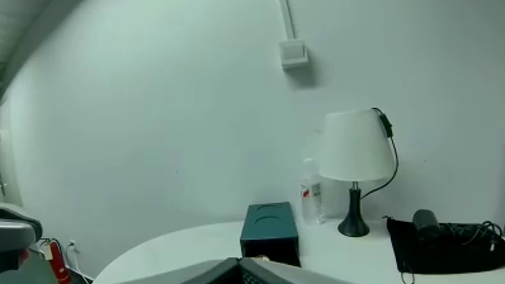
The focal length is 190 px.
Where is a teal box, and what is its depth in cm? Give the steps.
Location: (270, 231)
Endpoints: (241, 233), (297, 233)
Apparent size = 297 - 241 = 56 px
True size ≈ 14.7 cm
Distance = focal length * true size / apparent size = 190 * 14.7 / 56 = 49.9 cm
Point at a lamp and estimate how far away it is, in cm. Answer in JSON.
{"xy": [354, 154], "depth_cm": 41.8}
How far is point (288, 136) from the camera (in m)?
0.635
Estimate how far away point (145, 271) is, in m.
0.461
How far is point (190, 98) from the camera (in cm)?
71.2
